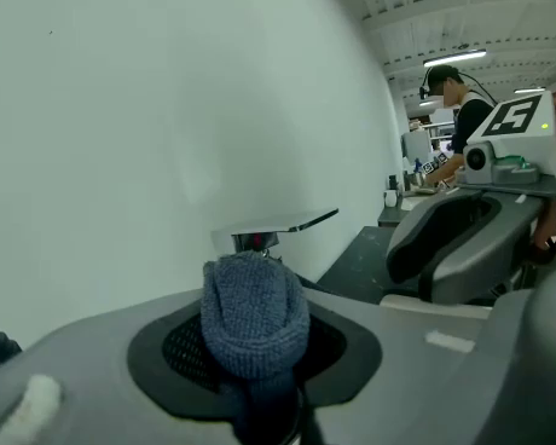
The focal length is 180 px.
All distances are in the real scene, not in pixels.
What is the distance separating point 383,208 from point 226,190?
1087mm

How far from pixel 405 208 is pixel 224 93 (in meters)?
1.150

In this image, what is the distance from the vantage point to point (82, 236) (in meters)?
0.093

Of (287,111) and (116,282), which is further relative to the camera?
(287,111)

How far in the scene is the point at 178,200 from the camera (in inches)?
6.15

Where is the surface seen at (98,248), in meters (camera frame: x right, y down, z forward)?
(-0.139, 0.026, 0.103)

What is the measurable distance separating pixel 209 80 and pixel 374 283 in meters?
0.398

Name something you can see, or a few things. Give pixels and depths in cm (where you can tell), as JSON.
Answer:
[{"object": "cloth", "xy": [254, 310], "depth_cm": 6.3}, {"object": "faucet", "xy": [274, 230]}]

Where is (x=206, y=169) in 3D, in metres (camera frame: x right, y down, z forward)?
(-0.076, -0.056, 0.178)

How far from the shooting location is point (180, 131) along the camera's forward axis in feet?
0.490

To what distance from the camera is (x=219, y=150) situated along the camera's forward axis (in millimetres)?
188

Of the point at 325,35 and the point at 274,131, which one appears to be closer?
the point at 274,131

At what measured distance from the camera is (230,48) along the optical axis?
0.599 feet

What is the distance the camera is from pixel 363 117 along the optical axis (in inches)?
27.80

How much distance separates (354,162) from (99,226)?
25.27 inches

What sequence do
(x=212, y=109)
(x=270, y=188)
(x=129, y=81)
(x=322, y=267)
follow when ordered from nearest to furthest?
(x=129, y=81) < (x=212, y=109) < (x=270, y=188) < (x=322, y=267)

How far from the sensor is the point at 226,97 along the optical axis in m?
0.188

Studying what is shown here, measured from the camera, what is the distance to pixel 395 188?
43.27 inches
